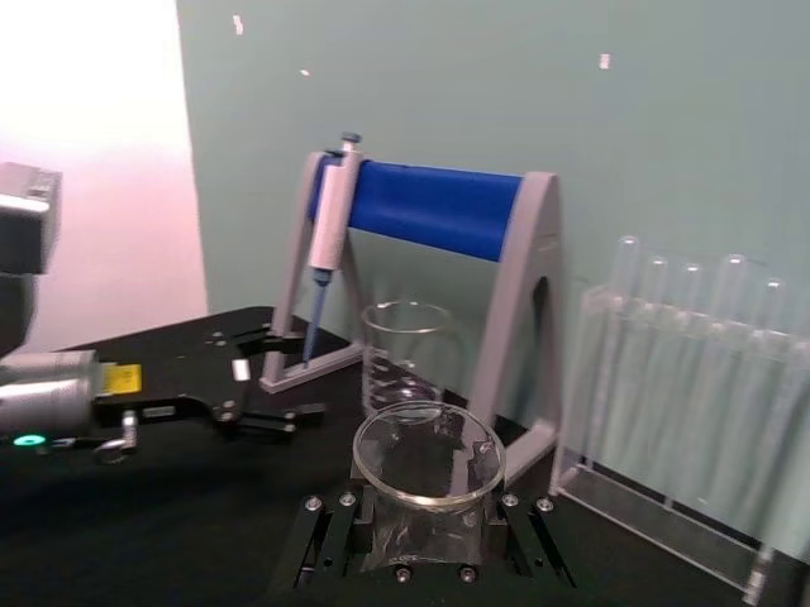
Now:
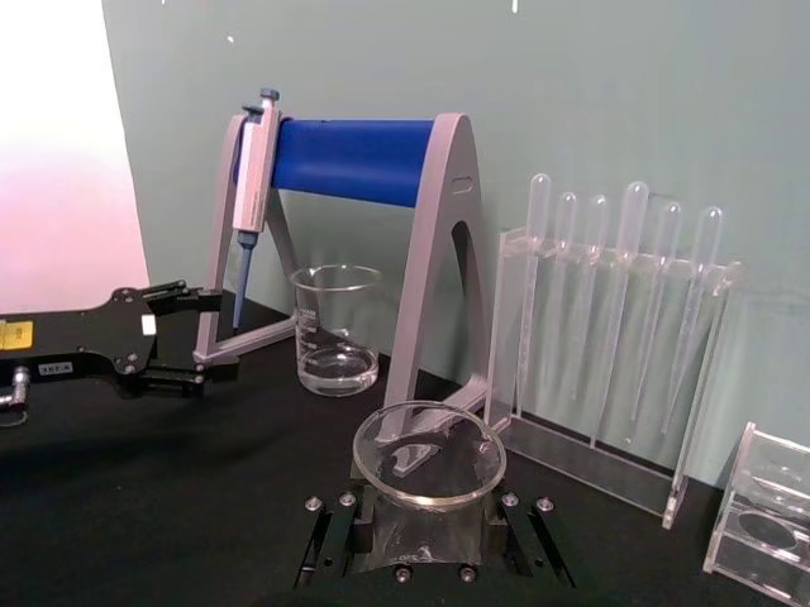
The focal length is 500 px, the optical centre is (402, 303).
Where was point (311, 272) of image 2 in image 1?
[380, 308]
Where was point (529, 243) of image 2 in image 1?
[612, 301]
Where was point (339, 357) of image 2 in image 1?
[404, 391]
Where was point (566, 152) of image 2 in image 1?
[652, 209]
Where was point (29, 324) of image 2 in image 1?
[137, 368]
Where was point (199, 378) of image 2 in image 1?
[289, 427]
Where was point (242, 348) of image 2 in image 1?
[307, 376]
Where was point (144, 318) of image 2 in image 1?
[236, 362]
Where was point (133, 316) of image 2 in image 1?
[226, 361]
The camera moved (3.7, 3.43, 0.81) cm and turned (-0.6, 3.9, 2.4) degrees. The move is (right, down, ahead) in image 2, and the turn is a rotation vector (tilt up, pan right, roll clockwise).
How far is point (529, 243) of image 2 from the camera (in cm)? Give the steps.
Match in image 1: (612, 301)
Lens distortion: small
Corrected for the turn = (612, 301) rotated by (0.6, -3.9, -2.4) degrees = (573, 288)
Shift in y = 288 − 243 = 45 px
Pixels from centre = 288 − 303 = -15 px
Depth = (focal length × move down − pixels from centre × move ahead) ÷ shift = (500 × 3.43 − (-15) × 0.81) ÷ 45 = (1715 − (-12.15)) ÷ 45 = 1727.15 ÷ 45 = 38.4 cm
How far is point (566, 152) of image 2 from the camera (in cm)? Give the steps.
Match in image 1: (652, 209)
Lens distortion: small
Corrected for the turn = (652, 209) rotated by (0.6, -3.9, -2.4) degrees = (607, 197)
Shift in y = 197 − 152 = 45 px
Pixels from centre = 197 − 303 = -106 px
Depth = (focal length × move down − pixels from centre × move ahead) ÷ shift = (500 × 3.43 − (-106) × 0.81) ÷ 45 = (1715 − (-85.86)) ÷ 45 = 1800.86 ÷ 45 = 40.0 cm
